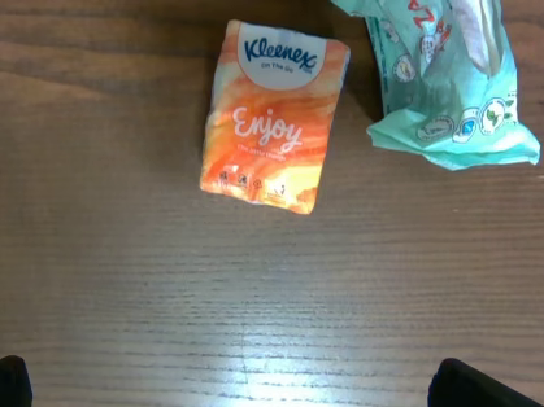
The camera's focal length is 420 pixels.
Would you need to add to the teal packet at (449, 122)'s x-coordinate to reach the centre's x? No.
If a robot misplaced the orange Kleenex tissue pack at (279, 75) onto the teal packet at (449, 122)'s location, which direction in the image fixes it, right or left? Left.
